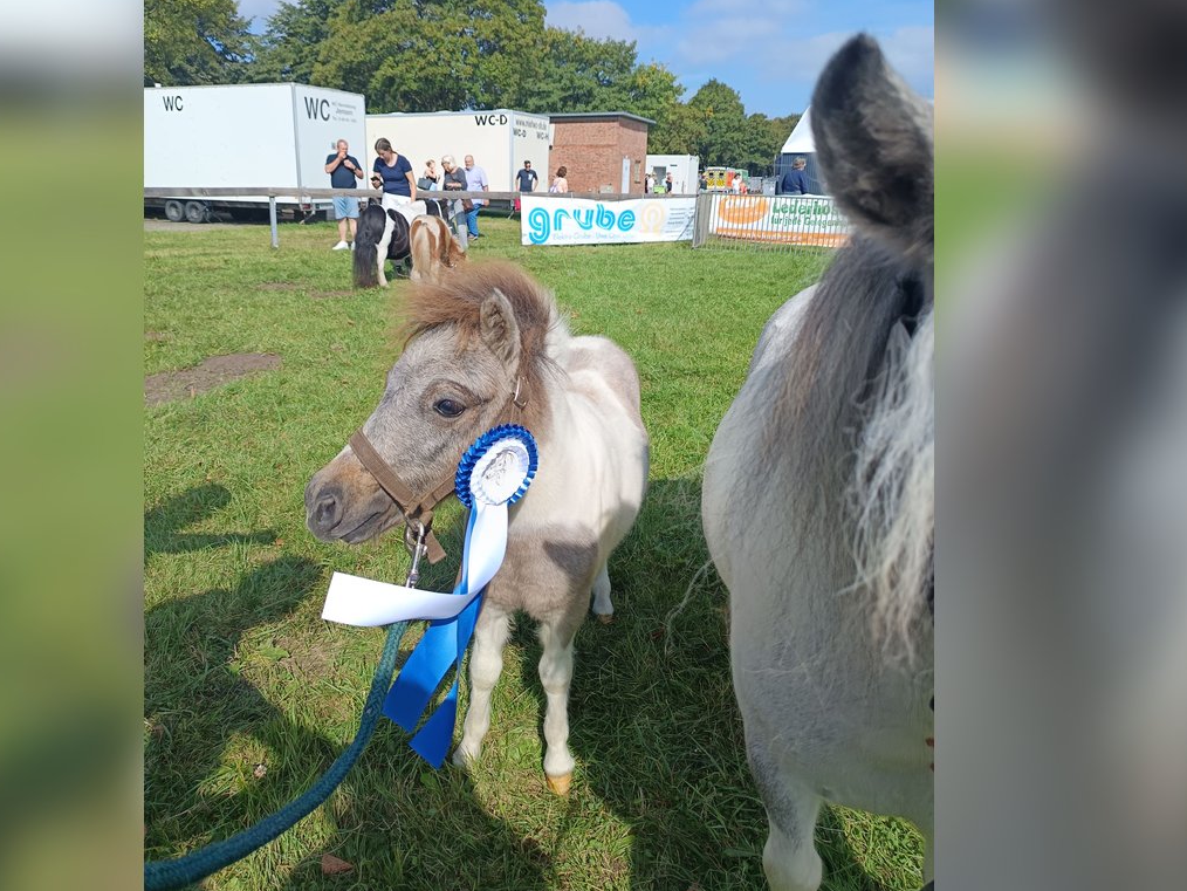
1. From where this photo was taken, how far away is the blue and white rosette located at (446, 610) in mm?
about 916mm
2. what is distance between the shetland pony foal located at (567, 499) and the blue and white rosette located at (446, 610)
Report lengths in mm.
about 198mm
